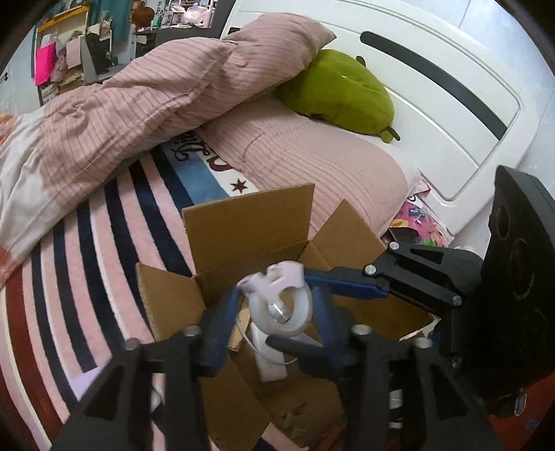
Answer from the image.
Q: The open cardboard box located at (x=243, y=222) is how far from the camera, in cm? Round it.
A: ~19 centimetres.
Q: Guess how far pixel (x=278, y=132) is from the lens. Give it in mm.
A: ~437 millimetres.
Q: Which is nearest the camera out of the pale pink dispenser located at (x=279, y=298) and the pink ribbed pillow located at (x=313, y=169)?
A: The pale pink dispenser.
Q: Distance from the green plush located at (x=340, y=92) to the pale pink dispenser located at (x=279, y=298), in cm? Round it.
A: ~51 centimetres.
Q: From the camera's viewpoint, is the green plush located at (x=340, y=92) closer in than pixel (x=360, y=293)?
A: No.
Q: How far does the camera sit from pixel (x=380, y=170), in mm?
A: ~396 millimetres.
